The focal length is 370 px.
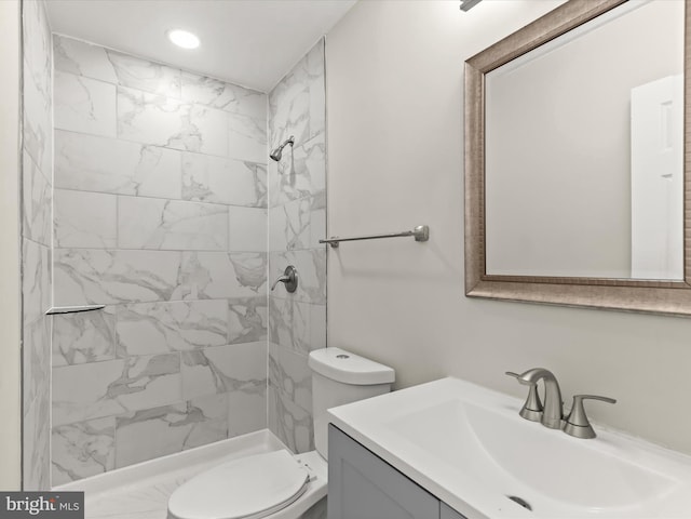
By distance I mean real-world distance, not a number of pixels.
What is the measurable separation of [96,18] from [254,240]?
4.31 feet

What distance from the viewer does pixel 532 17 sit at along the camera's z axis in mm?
943

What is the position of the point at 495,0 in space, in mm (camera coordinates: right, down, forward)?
(419, -724, 1031)

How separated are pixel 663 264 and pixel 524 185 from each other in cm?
36

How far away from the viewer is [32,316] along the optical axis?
1308mm

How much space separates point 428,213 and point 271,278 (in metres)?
1.38

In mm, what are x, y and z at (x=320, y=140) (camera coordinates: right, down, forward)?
(-128, -601, 1855)

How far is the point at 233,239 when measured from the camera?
2283 mm

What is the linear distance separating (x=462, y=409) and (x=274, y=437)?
169cm

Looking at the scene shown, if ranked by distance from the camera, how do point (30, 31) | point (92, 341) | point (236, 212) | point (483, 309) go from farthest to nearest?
point (236, 212), point (92, 341), point (30, 31), point (483, 309)

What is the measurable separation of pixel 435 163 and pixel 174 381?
6.04 ft

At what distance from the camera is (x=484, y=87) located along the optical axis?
106 centimetres

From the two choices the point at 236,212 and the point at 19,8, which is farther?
the point at 236,212

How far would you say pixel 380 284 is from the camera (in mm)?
1446

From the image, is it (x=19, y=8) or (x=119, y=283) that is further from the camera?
(x=119, y=283)

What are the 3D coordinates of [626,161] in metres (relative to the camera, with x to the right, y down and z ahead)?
(0.59, -0.21, 0.78)

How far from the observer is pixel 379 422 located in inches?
34.0

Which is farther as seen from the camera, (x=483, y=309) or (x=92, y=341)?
(x=92, y=341)

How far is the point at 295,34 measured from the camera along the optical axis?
1810 mm

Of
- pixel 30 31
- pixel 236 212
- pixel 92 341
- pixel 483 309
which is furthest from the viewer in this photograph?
pixel 236 212

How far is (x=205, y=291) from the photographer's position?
219 centimetres

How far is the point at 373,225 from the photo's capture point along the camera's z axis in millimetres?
1497

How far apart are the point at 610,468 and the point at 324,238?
1370 millimetres
